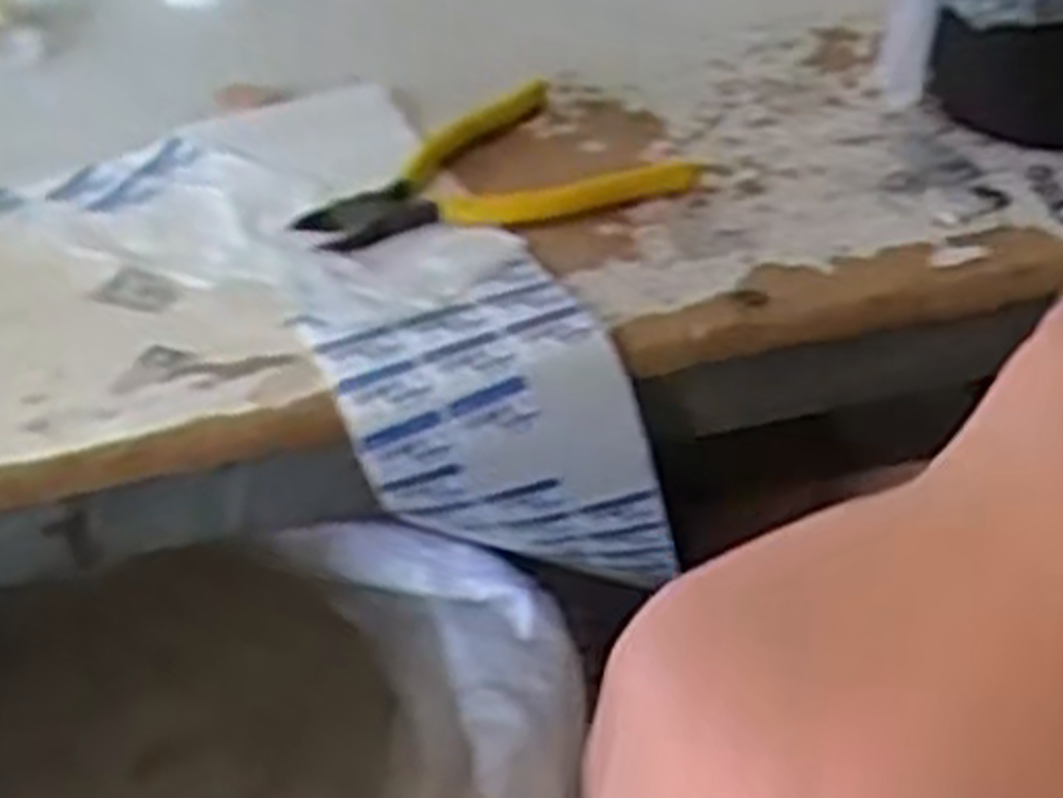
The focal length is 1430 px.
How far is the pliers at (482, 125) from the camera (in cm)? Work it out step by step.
Edges: (320, 246), (700, 166)
True size across the view ≈ 17.4 cm
Size in the image = √((700 − 320)² + (246 − 166)²) = 388 px
Distance from the camera = focal length × true size ÷ size in the image = 1430 × 17.4 ÷ 388 = 64.1 cm
